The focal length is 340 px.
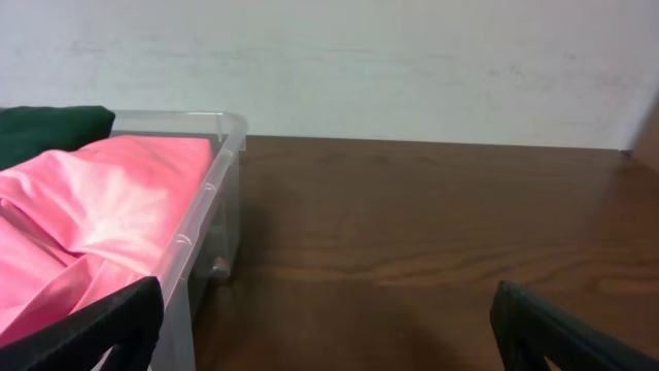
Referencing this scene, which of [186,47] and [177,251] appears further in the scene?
[186,47]

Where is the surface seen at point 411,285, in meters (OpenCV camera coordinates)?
(0.082, 0.099, 0.323)

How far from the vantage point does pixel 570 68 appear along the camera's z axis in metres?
0.55

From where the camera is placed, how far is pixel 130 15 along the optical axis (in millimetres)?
511

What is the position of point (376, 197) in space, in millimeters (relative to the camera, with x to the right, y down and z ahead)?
(68, 18, 456)

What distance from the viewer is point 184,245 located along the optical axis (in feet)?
0.57

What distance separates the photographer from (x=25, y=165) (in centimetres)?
19.5

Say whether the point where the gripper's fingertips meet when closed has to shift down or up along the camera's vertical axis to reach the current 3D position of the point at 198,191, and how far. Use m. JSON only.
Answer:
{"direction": "up", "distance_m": 0.030}

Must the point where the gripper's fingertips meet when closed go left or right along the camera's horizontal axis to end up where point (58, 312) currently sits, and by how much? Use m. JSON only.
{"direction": "left", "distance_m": 0.120}

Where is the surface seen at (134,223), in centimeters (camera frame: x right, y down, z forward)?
(-11.4, 2.3, 19.7)

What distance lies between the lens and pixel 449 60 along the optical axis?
0.55 metres

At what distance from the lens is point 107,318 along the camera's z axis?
2.89 inches

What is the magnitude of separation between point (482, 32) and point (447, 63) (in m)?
0.07

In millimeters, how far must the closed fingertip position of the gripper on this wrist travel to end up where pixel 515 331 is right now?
49

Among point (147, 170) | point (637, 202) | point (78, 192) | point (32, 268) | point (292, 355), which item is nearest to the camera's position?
point (32, 268)

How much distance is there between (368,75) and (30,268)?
50.5cm

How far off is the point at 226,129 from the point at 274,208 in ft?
0.44

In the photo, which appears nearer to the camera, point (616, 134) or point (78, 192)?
point (78, 192)

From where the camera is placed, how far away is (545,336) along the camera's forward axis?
0.237 ft

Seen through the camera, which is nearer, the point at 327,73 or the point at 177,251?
the point at 177,251

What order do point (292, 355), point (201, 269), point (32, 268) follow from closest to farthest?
point (32, 268) → point (292, 355) → point (201, 269)

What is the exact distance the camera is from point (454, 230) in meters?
0.40

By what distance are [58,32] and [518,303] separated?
0.70 m

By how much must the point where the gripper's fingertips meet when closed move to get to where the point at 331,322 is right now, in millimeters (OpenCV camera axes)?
(4, 83, 191)

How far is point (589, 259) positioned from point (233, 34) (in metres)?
0.56

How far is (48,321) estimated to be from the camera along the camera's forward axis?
14.4 cm

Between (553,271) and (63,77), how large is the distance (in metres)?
0.77
